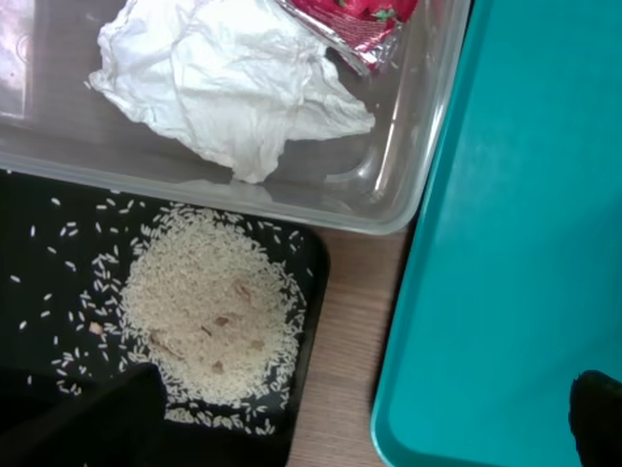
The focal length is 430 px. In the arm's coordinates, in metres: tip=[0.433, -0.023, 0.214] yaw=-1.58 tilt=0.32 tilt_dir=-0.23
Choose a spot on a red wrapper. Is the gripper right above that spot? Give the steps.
Red wrapper: at (358, 25)
Spot straight below the gripper: (347, 241)
Offset right in the image ~ 0.006 m
Offset up in the image ~ 0.138 m
Image right, in the arm's axes = (cos(yaw), sin(yaw)) = (cos(-1.58), sin(-1.58)) = (-0.009, -1.000)
Image up, in the arm's axes = (-sin(yaw), cos(yaw)) = (1.000, -0.009)
Move = offset right * image right + offset up * image up = 0.006 * (-0.009, -1.000) + 0.138 * (1.000, -0.009) = (0.138, -0.007) m
New position = tip + move = (0.433, -0.023) + (0.138, -0.007) = (0.571, -0.030) m
Length of the move = sqrt(0.138**2 + (-0.007)**2) = 0.138 m
Lined up (within 0.02 m)? 0.138 >= 0.02, so no
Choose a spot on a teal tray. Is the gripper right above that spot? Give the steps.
Teal tray: at (612, 87)
Spot straight below the gripper: (347, 241)
Offset right in the image ~ 0.190 m
Offset up in the image ~ 0.114 m
Image right, in the arm's axes = (cos(yaw), sin(yaw)) = (cos(-1.58), sin(-1.58)) = (-0.009, -1.000)
Image up, in the arm's axes = (-sin(yaw), cos(yaw)) = (1.000, -0.009)
Move = offset right * image right + offset up * image up = 0.190 * (-0.009, -1.000) + 0.114 * (1.000, -0.009) = (0.112, -0.191) m
New position = tip + move = (0.433, -0.023) + (0.112, -0.191) = (0.545, -0.214) m
Length of the move = sqrt(0.112**2 + (-0.191)**2) = 0.221 m
Lined up (within 0.02 m)? 0.221 >= 0.02, so no
